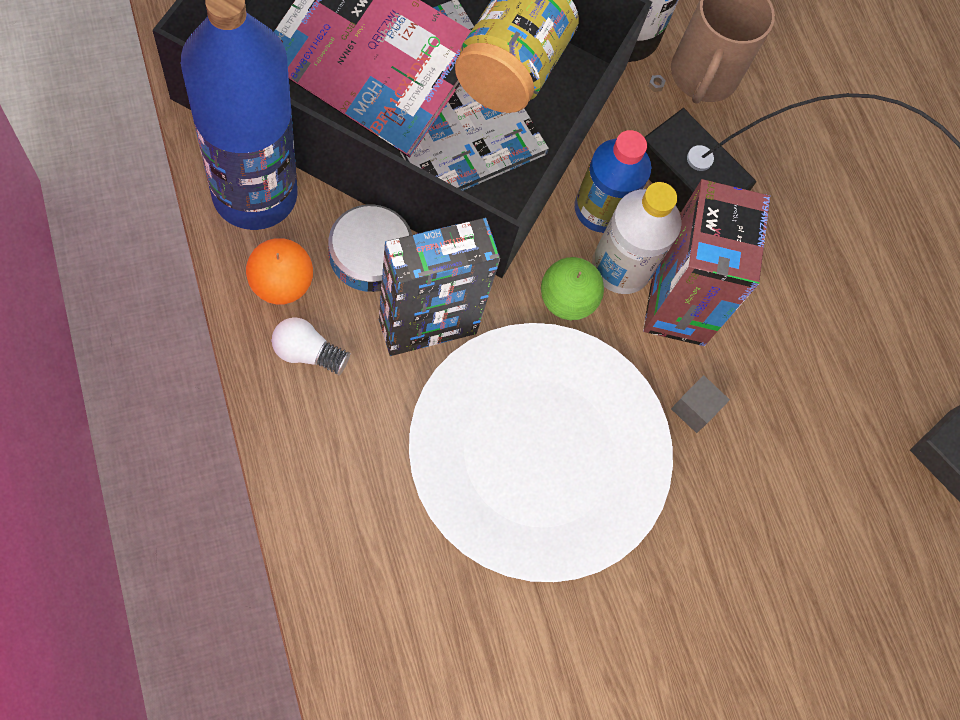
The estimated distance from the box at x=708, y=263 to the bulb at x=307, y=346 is thirty-eight centimetres.
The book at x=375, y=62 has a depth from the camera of one hundred seventeen centimetres.
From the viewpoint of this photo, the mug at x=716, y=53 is one hundred seventeen centimetres away.
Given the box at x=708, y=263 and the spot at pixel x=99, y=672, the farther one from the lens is the spot at pixel x=99, y=672.
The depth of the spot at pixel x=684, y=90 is one hundred twenty-six centimetres.
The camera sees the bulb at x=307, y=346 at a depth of one hundred seven centimetres.
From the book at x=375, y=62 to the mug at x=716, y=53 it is thirty-six centimetres.
